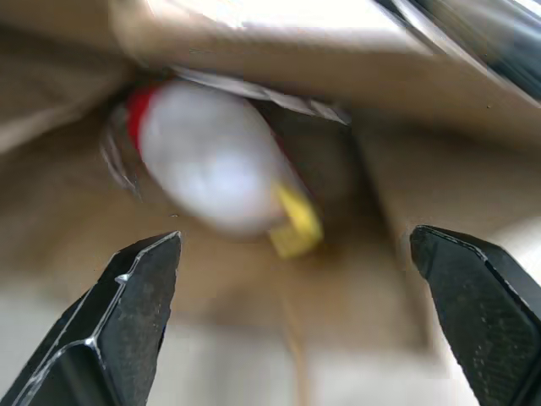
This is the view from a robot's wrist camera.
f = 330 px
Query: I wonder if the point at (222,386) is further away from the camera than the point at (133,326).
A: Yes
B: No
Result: A: Yes
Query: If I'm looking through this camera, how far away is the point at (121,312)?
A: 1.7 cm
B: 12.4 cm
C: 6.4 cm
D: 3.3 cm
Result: C: 6.4 cm
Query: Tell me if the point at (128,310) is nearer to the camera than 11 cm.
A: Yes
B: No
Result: A: Yes
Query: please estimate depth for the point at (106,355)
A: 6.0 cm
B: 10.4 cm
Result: A: 6.0 cm
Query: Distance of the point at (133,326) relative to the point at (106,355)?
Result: 0.9 cm.
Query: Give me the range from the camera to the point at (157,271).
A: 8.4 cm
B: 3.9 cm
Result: A: 8.4 cm
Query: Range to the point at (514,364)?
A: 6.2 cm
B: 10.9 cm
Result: A: 6.2 cm
